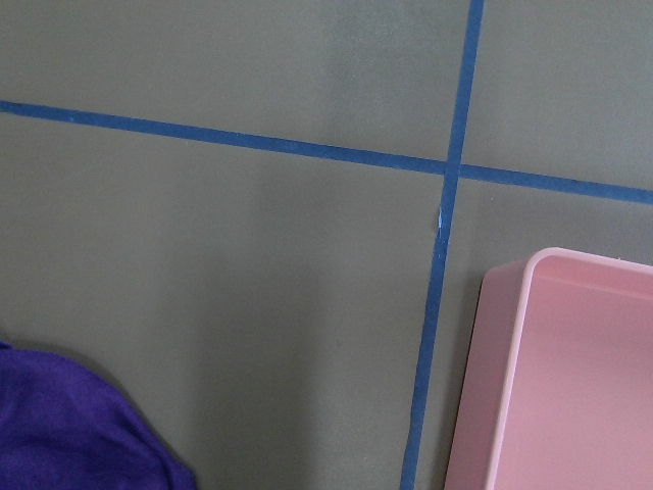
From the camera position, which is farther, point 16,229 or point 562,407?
point 16,229

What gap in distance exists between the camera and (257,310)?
352mm

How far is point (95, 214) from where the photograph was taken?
0.36 m

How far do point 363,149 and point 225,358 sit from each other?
0.19 m

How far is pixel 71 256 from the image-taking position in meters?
0.36

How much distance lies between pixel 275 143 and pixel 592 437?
312mm

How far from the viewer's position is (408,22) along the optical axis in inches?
13.99

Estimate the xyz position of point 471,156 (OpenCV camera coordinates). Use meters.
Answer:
(0.107, -0.064, 0.350)

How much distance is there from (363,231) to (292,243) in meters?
0.05

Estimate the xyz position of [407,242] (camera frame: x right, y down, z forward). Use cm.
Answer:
(5.9, -0.1, 34.9)

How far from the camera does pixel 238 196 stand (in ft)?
1.17

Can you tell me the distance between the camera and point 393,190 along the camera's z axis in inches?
13.82

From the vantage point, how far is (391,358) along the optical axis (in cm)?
34.6

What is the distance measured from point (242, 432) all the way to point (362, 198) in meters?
0.20

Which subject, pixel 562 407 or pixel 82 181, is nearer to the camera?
pixel 562 407

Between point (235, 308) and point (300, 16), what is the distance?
0.23 metres

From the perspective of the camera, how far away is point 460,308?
34.6cm

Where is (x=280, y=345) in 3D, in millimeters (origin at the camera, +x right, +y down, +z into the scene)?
(-35, 76, 350)

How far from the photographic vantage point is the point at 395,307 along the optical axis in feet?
1.14

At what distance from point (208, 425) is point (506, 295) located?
232 mm
